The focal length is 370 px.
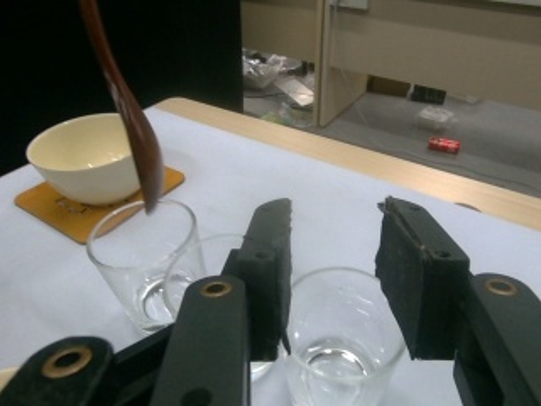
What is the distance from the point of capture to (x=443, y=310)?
0.238ft

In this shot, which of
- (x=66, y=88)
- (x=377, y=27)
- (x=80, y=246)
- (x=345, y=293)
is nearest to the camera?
(x=345, y=293)

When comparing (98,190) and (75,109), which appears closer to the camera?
(98,190)

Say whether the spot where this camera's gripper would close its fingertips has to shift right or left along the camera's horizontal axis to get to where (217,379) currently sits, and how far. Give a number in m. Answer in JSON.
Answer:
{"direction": "left", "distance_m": 0.026}

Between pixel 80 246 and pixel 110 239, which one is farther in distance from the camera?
pixel 80 246

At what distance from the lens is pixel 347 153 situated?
0.534m

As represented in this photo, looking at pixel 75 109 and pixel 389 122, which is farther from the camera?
pixel 389 122

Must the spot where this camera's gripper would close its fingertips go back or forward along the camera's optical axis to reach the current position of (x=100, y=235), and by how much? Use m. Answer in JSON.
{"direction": "forward", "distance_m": 0.162}

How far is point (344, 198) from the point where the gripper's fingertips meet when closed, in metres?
0.312

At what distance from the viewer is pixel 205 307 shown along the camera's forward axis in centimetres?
6.5

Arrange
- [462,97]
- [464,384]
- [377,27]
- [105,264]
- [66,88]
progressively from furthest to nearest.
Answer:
1. [462,97]
2. [377,27]
3. [66,88]
4. [105,264]
5. [464,384]

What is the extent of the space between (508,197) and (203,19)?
4.041ft

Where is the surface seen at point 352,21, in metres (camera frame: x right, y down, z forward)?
(0.357, -0.787, 1.560)

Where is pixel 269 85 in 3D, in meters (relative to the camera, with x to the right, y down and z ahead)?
(0.001, -0.755, 2.374)

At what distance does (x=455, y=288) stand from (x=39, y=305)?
1.155 feet

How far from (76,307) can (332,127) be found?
5.809 feet

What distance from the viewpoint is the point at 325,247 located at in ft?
1.178

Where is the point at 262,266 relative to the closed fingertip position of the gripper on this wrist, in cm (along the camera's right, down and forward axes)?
(-2.1, 0.6, -3.5)

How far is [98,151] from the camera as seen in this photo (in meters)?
0.462

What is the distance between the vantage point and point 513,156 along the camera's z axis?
168.9cm

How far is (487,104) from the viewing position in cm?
214.1

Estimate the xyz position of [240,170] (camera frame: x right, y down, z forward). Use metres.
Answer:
(-0.036, -0.042, 0.473)

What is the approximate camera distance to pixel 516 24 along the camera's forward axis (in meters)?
1.226

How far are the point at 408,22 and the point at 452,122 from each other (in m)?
0.735

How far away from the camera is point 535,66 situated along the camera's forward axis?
1.268 metres

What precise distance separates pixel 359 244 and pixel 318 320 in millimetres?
127

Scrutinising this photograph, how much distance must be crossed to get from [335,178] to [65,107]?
0.800m
